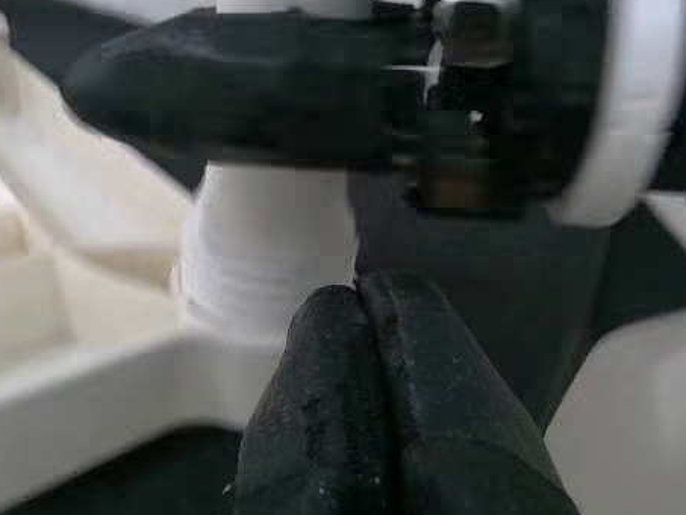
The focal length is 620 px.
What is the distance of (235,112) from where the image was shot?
11.8 centimetres

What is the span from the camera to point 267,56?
117 millimetres

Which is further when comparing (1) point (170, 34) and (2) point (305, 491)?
(1) point (170, 34)

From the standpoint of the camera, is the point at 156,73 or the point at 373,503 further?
the point at 156,73

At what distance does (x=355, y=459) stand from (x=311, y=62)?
8.1 centimetres

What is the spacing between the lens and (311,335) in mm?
76

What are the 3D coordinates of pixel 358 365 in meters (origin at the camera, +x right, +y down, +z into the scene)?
(0.002, 0.012, 0.070)

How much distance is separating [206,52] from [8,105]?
272 mm

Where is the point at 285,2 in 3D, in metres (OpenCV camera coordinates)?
(-0.012, -0.054, 0.128)

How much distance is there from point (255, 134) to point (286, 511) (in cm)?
8.1

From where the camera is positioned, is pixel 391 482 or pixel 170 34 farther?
pixel 170 34

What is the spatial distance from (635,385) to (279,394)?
462 millimetres

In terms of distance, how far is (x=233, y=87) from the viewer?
116 mm

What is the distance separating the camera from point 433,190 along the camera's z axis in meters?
0.125

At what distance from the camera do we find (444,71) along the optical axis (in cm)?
11.6

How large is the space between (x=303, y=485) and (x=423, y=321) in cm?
2.5

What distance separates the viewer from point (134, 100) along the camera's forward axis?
0.115 metres

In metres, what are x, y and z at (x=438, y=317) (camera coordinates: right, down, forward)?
(0.012, 0.007, 0.077)

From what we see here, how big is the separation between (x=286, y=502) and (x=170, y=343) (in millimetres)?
105

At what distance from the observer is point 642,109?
0.353 ft

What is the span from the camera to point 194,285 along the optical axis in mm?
169
